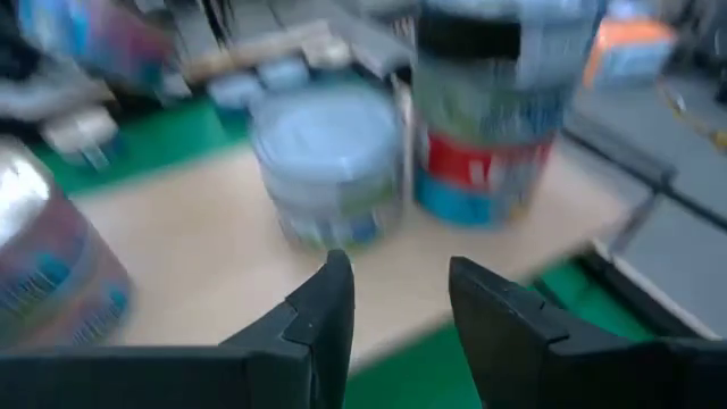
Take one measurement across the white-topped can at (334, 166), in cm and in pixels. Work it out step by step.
True span ≈ 7.4 cm
Opposite edges: (261, 170), (402, 163)
Span in the image = √((402 - 261)² + (170 - 163)²) = 141 px
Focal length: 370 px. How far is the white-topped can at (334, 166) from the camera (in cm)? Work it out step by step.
Depth = focal length × true span / span in the image = 370 × 7.4 / 141 = 19.4 cm
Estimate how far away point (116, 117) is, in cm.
58.9
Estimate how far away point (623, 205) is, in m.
0.235
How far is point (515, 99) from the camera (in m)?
0.163
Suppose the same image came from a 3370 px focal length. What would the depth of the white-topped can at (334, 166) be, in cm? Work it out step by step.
Depth = focal length × true span / span in the image = 3370 × 7.4 / 141 = 176.9 cm
